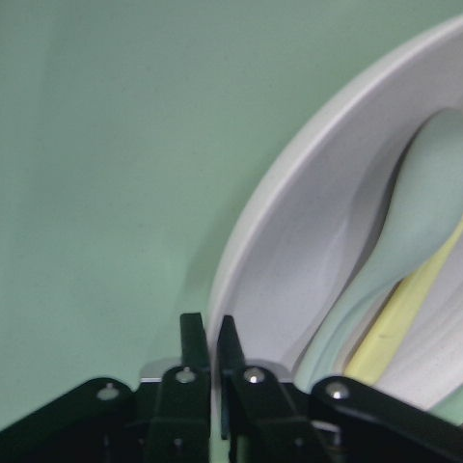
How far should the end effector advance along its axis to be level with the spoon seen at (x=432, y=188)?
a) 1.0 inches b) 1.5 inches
a)
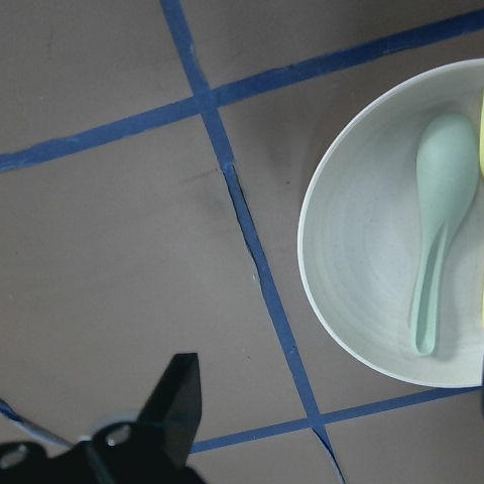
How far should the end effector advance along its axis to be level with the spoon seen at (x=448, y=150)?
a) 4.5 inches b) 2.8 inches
a)
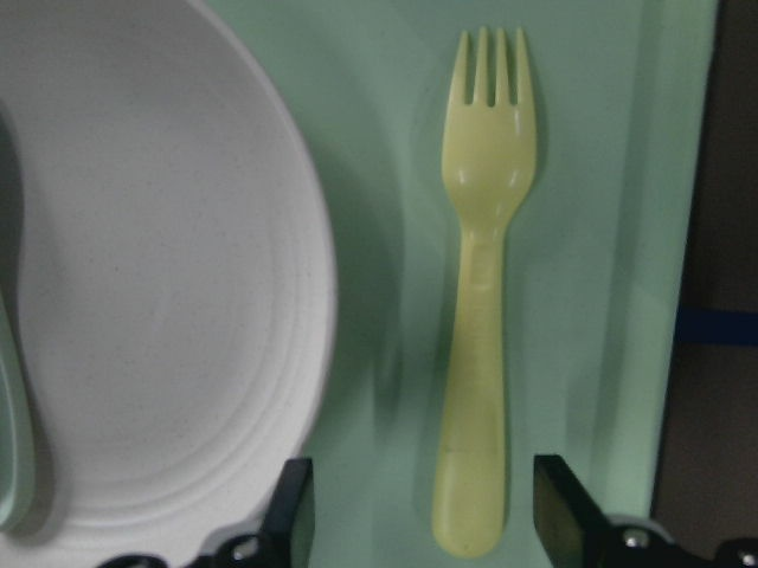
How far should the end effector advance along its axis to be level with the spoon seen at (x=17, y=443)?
0.9 inches
